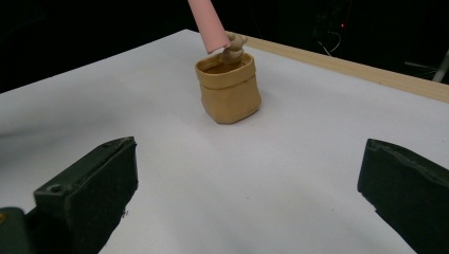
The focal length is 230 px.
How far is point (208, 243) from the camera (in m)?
0.20
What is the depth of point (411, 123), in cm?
28.1
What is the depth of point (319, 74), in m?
0.39
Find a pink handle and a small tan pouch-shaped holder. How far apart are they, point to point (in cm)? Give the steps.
Pink handle: at (211, 29), depth: about 26.0 cm
Small tan pouch-shaped holder: at (231, 100), depth: about 29.5 cm
Gap in the image plane: about 8.0 cm
Depth gap = 29.5 - 26.0 = 3.5 cm
Distance = sqrt(gap in the image plane^2 + depth gap^2) = sqrt(8.0^2 + 3.5^2) = 8.7 cm
